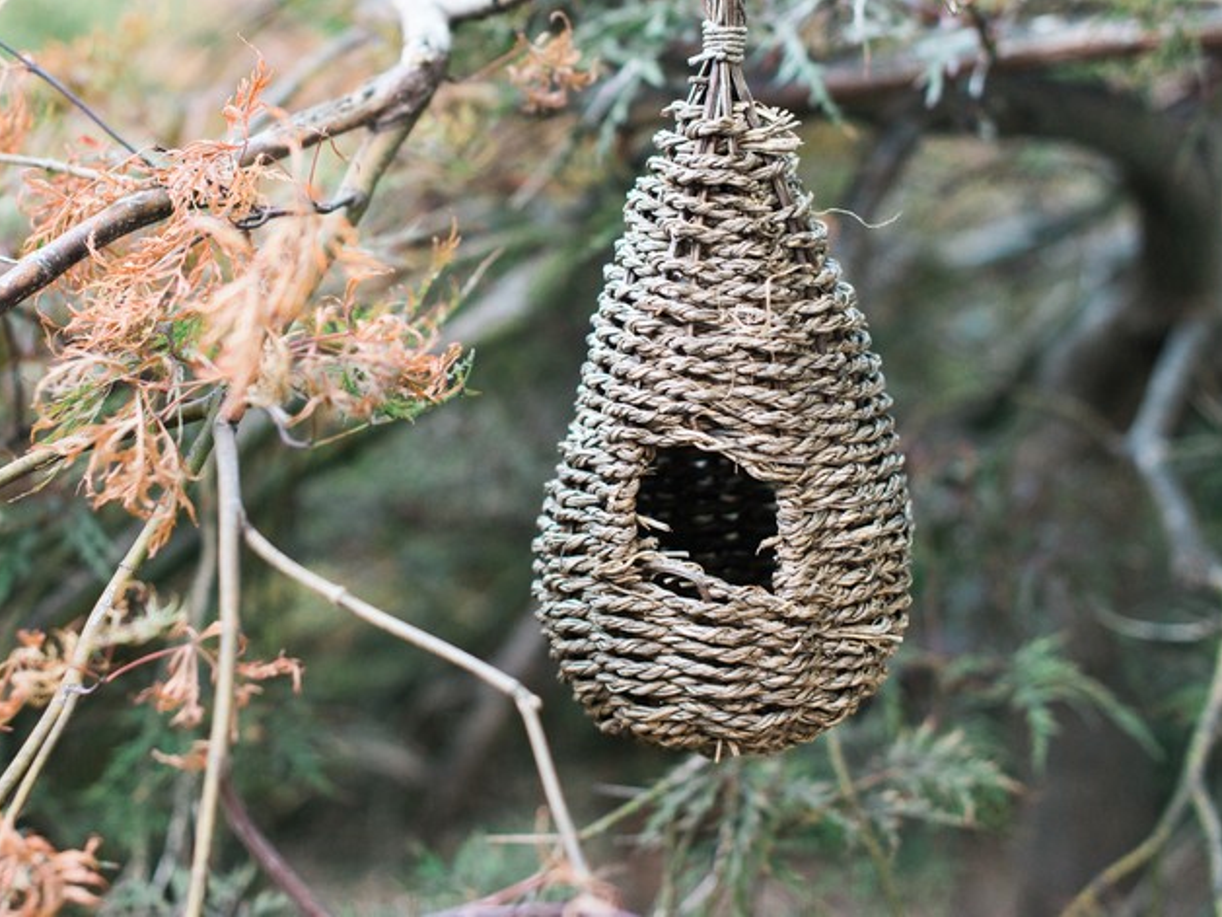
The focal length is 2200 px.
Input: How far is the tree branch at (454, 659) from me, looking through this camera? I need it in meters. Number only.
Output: 0.654
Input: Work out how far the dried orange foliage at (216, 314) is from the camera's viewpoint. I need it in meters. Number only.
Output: 0.647
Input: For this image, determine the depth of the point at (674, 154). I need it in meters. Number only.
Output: 0.722
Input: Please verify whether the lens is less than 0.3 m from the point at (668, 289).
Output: No
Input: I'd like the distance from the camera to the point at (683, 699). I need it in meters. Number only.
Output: 0.728
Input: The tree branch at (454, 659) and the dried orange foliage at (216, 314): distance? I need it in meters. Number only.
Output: 0.124
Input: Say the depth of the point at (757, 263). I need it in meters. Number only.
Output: 0.712
